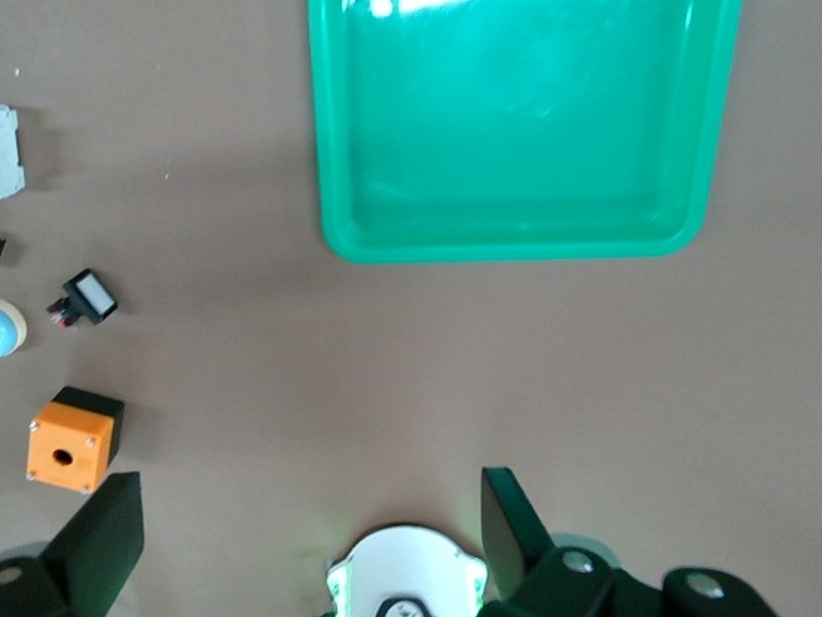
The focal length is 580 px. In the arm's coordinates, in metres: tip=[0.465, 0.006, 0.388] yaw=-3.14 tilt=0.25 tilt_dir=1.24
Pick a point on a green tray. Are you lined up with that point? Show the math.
Green tray: at (519, 85)
Going straight down, the gripper lands at: (369, 186)
Gap right in the image ~ 0.128 m
Gap up in the image ~ 0.090 m
Image right, in the arm's axes = (cos(yaw), sin(yaw)) = (cos(-3.14), sin(-3.14)) = (-1.000, -0.002)
Image up, in the arm's axes = (-sin(yaw), cos(yaw)) = (0.002, -1.000)
Move = gap right * image right + gap up * image up = 0.128 * (-1.000, -0.002) + 0.090 * (0.002, -1.000) = (-0.128, -0.090) m
Target = tip + move = (0.465, 0.006) + (-0.128, -0.090) = (0.337, -0.084) m
Distance to move = sqrt((-0.128)**2 + (-0.090)**2) = 0.156 m
Lined up (within 0.02 m)? 0.156 >= 0.02, so no
